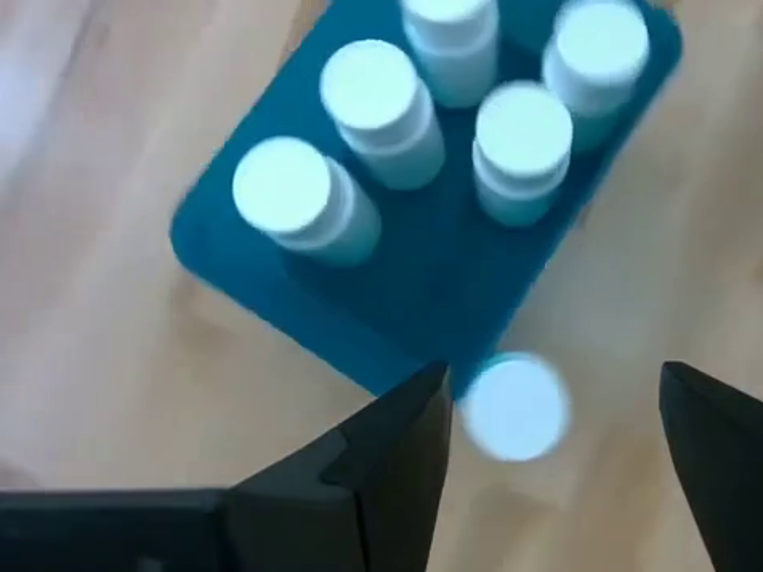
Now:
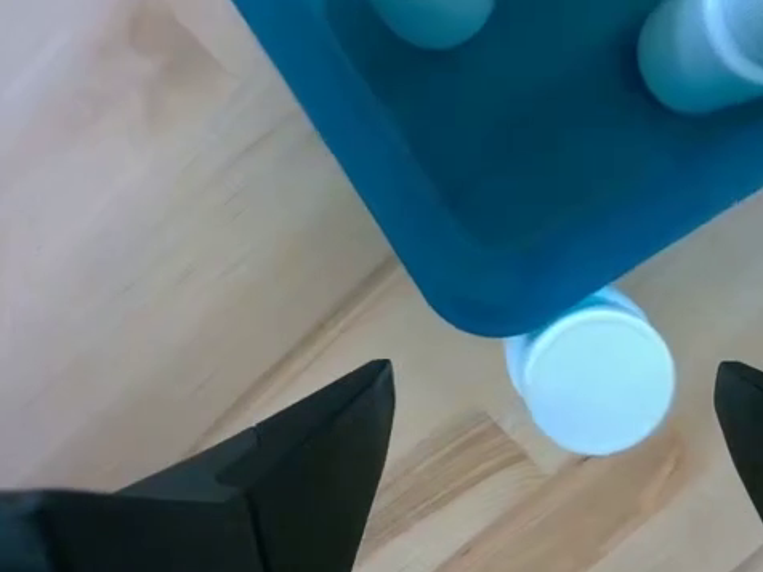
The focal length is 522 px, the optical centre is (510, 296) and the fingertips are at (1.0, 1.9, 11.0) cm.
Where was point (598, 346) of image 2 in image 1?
[507, 385]
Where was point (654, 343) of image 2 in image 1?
[540, 367]
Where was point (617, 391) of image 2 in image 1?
[533, 406]
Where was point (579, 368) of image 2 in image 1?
[503, 403]
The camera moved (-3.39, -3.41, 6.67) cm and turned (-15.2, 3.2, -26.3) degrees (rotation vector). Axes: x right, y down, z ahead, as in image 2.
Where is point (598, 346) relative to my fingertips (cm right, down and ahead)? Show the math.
Same point in image 1: (507, 385)
Lens distortion: small
Corrected for the turn = (507, 385) rotated by (15.2, -3.2, 26.3) degrees = (471, 233)
Parallax in x = 471 - 598 = -127 px
Pixels from centre = 471 - 510 = -39 px
Depth = (focal length * move right - pixels from centre * move ahead) / parallax = (522 * (-3.39) - (-39) * 6.67) / (-127) = (-1769.58 - (-260.13)) / (-127) = -1509.45 / (-127) = 11.9 cm
Right of the camera = (x - centre x) * depth / focal length = (598 - 510) * 11.9 / 522 = 2.0 cm
Down from the camera = (y - centre y) * depth / focal length = (346 - 296) * 11.9 / 522 = 1.1 cm
From the fingertips = (right, down, depth) - fingertips = (2.0, 1.1, 11.9) - (1.0, 1.9, 11.0) = (1.0, -0.8, 0.9) cm
Between the fingers? maybe
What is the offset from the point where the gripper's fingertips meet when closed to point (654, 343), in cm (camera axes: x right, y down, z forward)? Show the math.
Same point in image 1: (540, 367)
Lens distortion: small
Corrected for the turn = (540, 367) rotated by (15.2, -3.2, 26.3) degrees = (509, 232)
Parallax in x = 509 - 654 = -145 px
Pixels from centre = 509 - 510 = -1 px
Depth = (focal length * move right - pixels from centre * move ahead) / parallax = (522 * (-3.39) - (-1) * 6.67) / (-145) = (-1769.58 - (-6.67)) / (-145) = -1762.91 / (-145) = 12.2 cm
Right of the camera = (x - centre x) * depth / focal length = (654 - 510) * 12.2 / 522 = 3.4 cm
Down from the camera = (y - centre y) * depth / focal length = (343 - 296) * 12.2 / 522 = 1.1 cm
From the fingertips = (right, down, depth) - fingertips = (3.4, 1.1, 12.2) - (1.0, 1.9, 11.0) = (2.4, -0.8, 1.2) cm
Between the fingers? maybe
